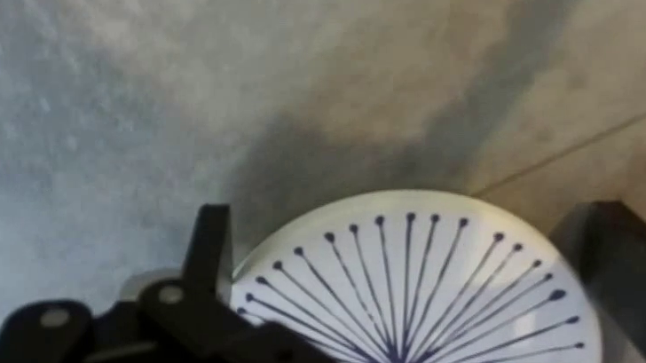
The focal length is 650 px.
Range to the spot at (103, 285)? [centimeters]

16.8 cm

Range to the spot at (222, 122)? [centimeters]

15.0 cm

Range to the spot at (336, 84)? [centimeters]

14.8 cm

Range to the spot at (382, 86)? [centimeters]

14.9 cm

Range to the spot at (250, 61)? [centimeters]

14.5 cm

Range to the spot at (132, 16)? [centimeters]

13.9 cm

